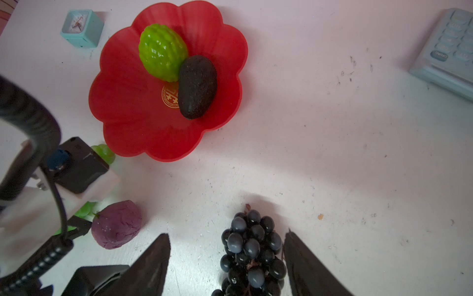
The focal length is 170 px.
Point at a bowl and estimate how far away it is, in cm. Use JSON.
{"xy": [128, 102], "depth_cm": 30.1}
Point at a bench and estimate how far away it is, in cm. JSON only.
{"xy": [332, 154], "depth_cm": 24.0}
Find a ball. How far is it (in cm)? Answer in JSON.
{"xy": [162, 52], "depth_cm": 25.1}
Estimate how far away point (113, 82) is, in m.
0.296
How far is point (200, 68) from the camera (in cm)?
23.6
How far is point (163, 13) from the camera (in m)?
0.288
